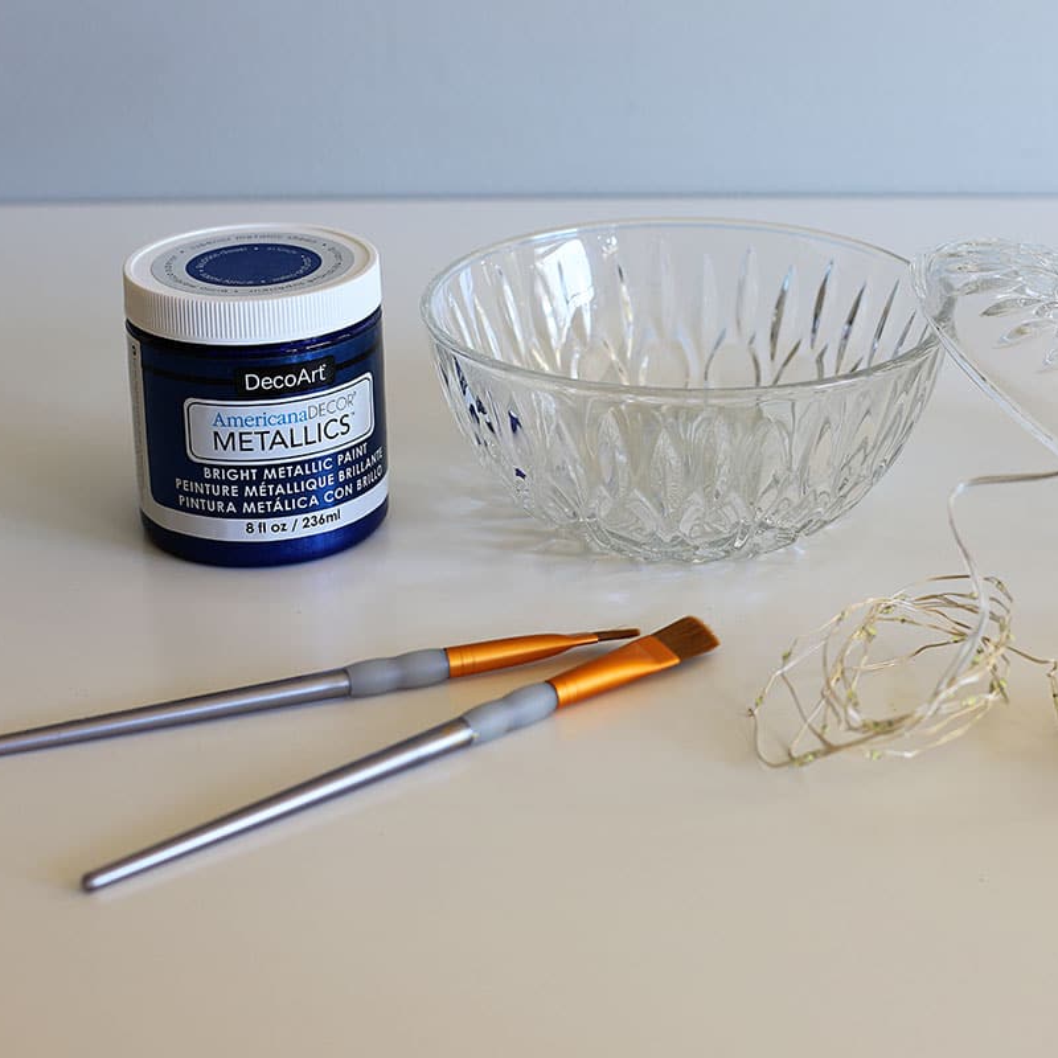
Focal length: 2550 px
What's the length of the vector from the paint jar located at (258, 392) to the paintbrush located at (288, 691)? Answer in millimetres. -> About 84 millimetres, straight-line.
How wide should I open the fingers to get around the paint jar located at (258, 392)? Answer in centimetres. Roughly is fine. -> That'd be about 7 centimetres.
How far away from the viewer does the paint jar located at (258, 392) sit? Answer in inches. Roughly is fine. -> I'd estimate 26 inches.
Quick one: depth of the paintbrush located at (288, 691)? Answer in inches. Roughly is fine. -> Roughly 24 inches from the viewpoint.
